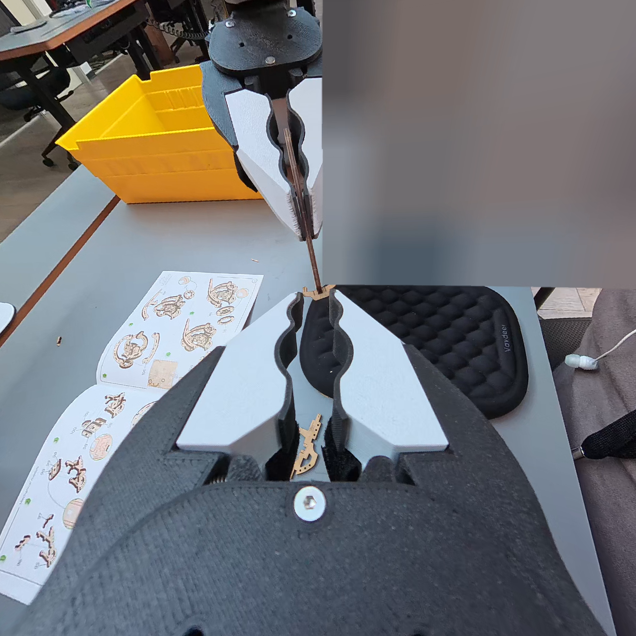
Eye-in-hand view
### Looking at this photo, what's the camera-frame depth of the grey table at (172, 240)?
37.3 centimetres

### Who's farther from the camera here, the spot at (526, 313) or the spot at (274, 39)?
the spot at (526, 313)

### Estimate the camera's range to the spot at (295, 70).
16.6 centimetres

